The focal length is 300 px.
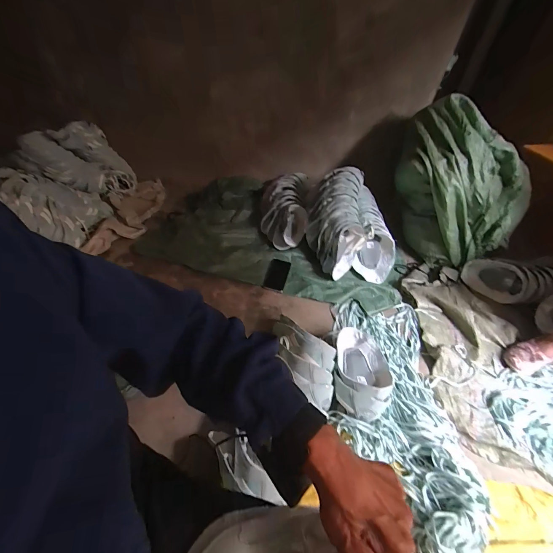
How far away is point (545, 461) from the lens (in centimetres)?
77.7

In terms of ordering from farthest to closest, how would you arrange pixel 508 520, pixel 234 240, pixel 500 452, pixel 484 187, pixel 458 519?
pixel 234 240
pixel 484 187
pixel 500 452
pixel 508 520
pixel 458 519

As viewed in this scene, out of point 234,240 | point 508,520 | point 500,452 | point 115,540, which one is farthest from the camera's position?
point 234,240

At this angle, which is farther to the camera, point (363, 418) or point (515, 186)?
point (515, 186)

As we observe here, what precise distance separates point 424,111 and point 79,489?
1.283 meters

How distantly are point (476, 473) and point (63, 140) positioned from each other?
182.8 centimetres

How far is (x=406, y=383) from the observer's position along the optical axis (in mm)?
877

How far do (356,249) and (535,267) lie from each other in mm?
657

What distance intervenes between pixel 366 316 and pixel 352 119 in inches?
33.00

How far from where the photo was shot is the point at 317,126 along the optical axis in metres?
1.343

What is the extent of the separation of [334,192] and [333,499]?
41.27 inches

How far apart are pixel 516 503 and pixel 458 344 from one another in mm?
443

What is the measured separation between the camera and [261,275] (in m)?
1.159

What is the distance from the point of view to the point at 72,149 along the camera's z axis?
1.312 meters

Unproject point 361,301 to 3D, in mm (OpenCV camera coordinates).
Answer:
(315, 93, 1094)

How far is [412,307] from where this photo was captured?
1.105m

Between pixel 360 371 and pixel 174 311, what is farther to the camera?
pixel 360 371

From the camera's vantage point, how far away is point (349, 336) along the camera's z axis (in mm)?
924

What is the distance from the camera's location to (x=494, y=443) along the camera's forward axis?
2.623 ft

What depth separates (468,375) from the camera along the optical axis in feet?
3.022

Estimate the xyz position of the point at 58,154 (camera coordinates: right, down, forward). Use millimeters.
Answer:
(-954, -533, 1292)

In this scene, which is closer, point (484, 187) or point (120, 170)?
point (484, 187)

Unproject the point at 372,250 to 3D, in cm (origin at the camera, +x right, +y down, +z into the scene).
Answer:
(39.7, -10.7, 122.1)
